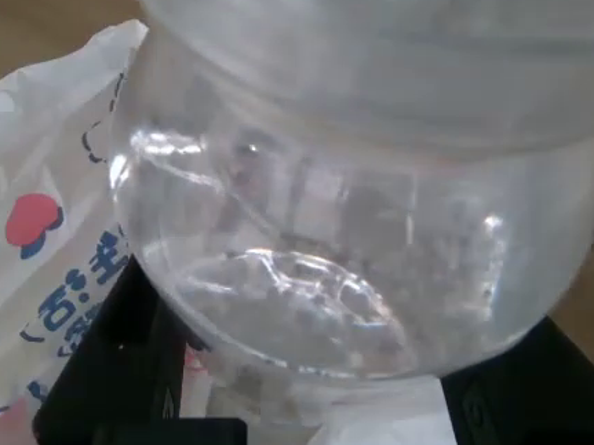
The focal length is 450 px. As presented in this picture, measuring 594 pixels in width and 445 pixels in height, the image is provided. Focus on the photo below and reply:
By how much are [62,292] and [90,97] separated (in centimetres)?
9.6

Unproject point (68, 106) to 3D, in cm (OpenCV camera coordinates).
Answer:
(-9.1, -4.6, 17.2)

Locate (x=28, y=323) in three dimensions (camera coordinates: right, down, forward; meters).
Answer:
(-0.122, 0.046, 0.193)

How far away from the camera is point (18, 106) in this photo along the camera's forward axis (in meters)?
0.165

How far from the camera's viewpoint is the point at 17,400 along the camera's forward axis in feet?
0.608

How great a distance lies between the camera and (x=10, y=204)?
17.3 centimetres

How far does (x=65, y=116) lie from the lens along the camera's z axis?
17.0 centimetres

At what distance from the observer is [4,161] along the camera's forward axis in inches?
6.31

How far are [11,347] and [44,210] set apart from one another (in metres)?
0.062

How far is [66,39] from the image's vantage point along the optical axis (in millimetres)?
333

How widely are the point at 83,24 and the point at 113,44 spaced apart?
0.196 meters

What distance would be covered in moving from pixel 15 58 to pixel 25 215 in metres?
0.204

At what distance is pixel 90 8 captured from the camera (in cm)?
35.6

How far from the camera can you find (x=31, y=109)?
166 mm

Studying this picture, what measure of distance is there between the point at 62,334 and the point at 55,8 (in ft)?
0.932

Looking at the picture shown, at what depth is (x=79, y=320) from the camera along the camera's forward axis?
0.215 meters

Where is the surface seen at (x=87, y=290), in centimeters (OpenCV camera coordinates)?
(-10.7, 3.4, 21.9)
